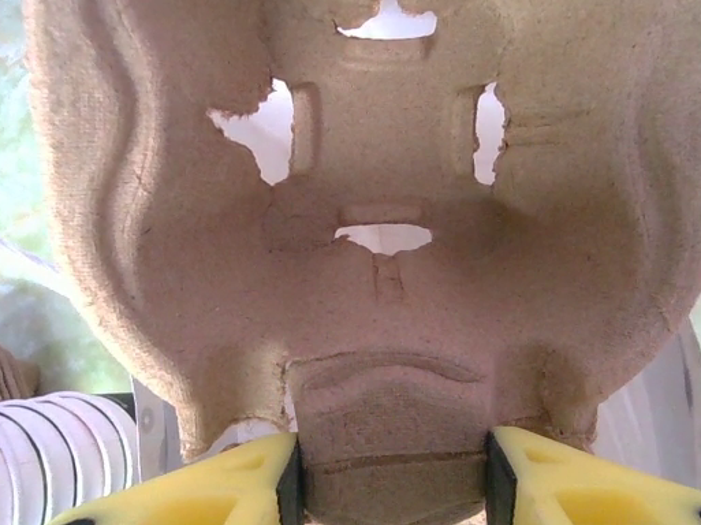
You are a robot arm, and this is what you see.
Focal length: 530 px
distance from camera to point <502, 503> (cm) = 8
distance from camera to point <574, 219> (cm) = 9
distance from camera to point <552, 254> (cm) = 10
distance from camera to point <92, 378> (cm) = 45
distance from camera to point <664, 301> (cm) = 8
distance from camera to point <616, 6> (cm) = 7
